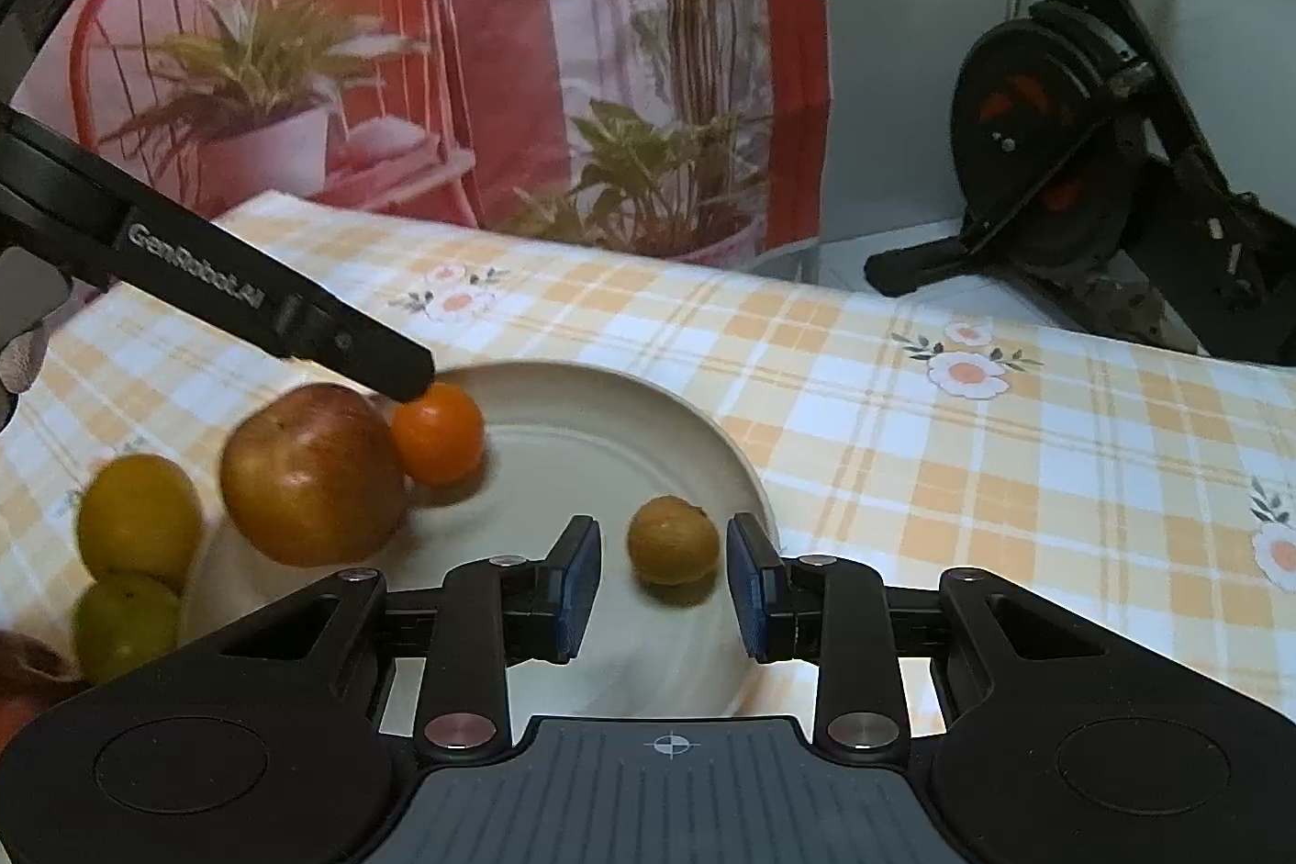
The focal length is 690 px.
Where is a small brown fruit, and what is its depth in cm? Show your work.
Location: (671, 538)
Endpoints: (670, 495), (676, 587)
Size in the image = √((676 − 670)² + (587 − 495)²) = 92 px
Actual size ≈ 2.8 cm
Distance from the camera = focal length × actual size ÷ size in the image = 690 × 2.8 ÷ 92 = 21.0 cm
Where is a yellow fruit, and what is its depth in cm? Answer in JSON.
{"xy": [140, 520], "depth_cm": 18.8}
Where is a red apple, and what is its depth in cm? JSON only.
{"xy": [309, 473], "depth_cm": 18.9}
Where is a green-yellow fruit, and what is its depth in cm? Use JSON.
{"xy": [127, 622], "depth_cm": 15.6}
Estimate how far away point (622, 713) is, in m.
0.174
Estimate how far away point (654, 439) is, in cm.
24.8
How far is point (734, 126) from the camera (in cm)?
84.8
